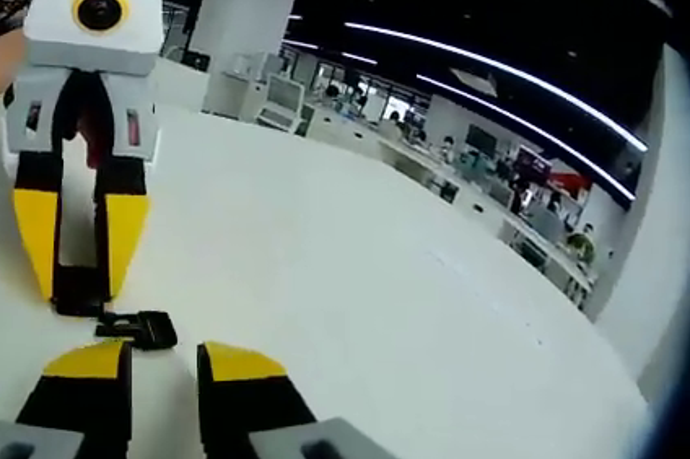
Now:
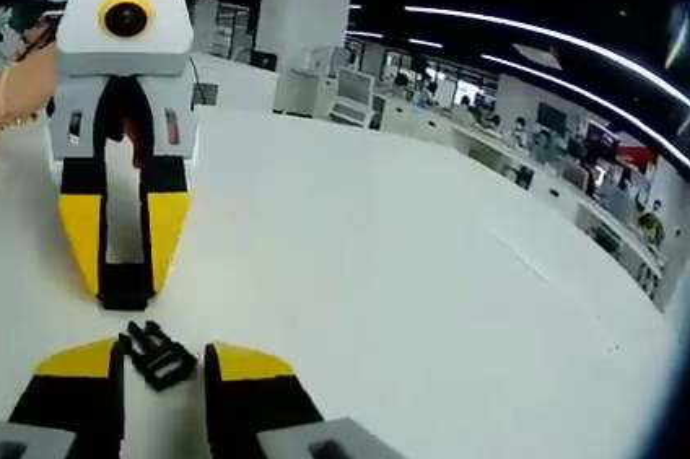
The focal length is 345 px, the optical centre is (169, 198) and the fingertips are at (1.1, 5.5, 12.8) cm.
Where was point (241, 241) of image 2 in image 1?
[196, 242]
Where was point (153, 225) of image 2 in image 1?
[111, 228]
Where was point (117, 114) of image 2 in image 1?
[77, 110]
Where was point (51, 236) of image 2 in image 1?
[0, 232]
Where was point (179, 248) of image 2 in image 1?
[137, 253]
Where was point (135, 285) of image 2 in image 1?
[90, 290]
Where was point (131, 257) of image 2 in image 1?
[83, 260]
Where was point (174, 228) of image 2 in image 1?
[133, 233]
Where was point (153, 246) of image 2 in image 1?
[111, 250]
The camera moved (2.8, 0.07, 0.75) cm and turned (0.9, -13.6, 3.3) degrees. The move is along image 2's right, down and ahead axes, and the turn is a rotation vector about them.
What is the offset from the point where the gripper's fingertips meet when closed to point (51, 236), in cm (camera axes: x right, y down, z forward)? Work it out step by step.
Same point in image 1: (0, 232)
Lens distortion: too large to triangulate
Estimated depth: about 22.9 cm
Right of the camera: about -8.2 cm
Down from the camera: about 2.6 cm
Offset = (right, down, depth) - fingertips = (-8.2, 2.6, 22.9) - (1.1, 5.5, 12.8) = (-9.3, -2.9, 10.1) cm
Is that point where the fingertips would close? no
